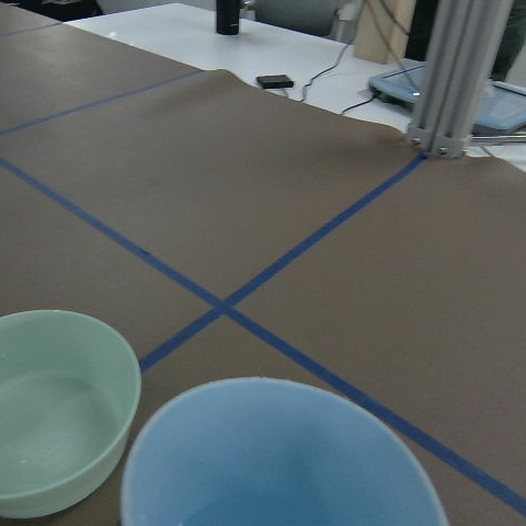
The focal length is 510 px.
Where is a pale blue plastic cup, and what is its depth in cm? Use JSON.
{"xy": [201, 459], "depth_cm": 20.6}
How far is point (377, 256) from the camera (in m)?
0.445
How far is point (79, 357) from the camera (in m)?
0.319
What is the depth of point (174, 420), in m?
0.202
